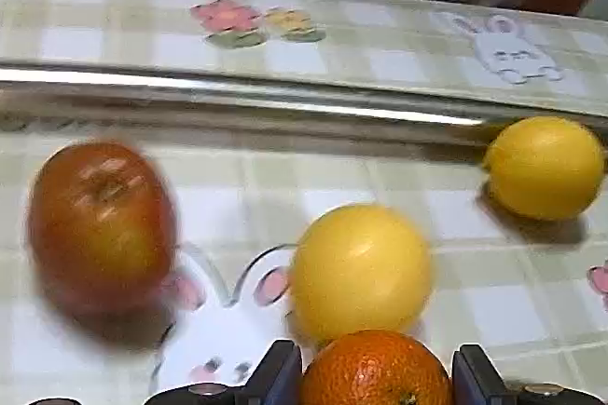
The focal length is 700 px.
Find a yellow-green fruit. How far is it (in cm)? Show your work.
Location: (543, 164)
Endpoints: (486, 168), (604, 168)
Span in the image = 604 - 486 = 118 px
Physical span ≈ 6.2 cm
Depth = focal length · physical span / span in the image = 700 · 6.2 / 118 = 36.8 cm
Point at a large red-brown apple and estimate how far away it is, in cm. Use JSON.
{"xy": [103, 226], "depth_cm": 22.5}
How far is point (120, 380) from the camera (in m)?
0.241
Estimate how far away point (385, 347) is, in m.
0.143
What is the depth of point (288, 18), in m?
0.440
